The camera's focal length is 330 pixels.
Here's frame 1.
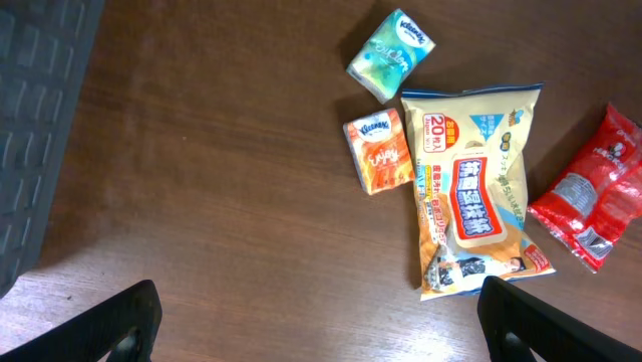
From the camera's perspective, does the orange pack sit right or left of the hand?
right

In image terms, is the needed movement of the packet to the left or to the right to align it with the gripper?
left

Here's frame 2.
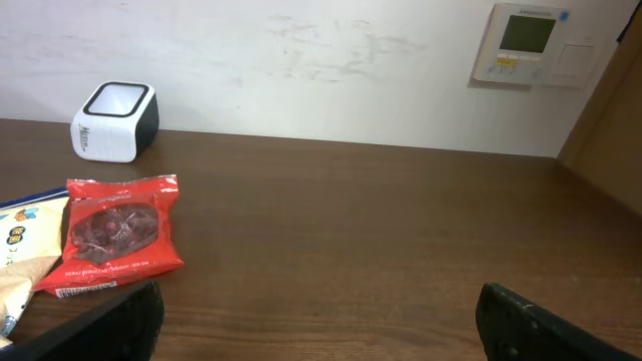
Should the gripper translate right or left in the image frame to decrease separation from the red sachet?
left

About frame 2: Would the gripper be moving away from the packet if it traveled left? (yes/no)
no

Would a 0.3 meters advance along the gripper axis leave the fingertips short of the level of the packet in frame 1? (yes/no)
no

